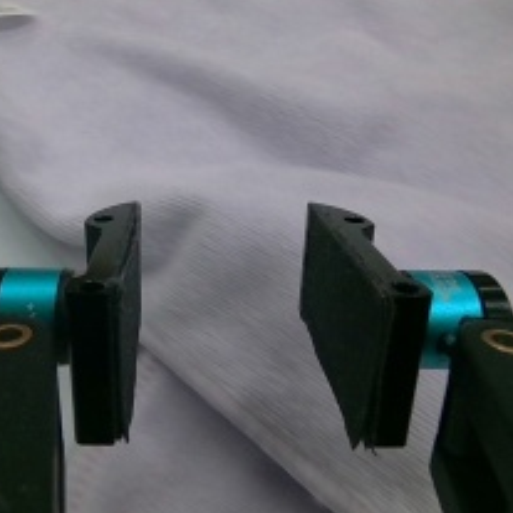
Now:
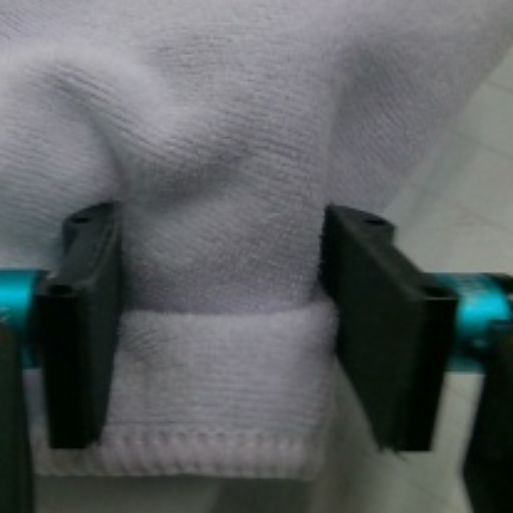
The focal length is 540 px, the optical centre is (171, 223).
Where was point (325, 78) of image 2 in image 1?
out of view
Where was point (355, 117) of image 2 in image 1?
out of view
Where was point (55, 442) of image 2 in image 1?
on the gripper
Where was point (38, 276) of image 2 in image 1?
on the gripper
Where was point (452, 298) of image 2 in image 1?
on the gripper
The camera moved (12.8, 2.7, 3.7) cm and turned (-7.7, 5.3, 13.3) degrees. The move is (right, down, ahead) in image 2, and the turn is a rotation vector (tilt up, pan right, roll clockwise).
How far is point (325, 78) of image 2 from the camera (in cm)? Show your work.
Match in image 1: out of view, so can't triangulate
Depth ~ 9.4 cm
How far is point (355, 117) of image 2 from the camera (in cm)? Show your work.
Match in image 1: out of view, so can't triangulate
Depth ~ 10.4 cm
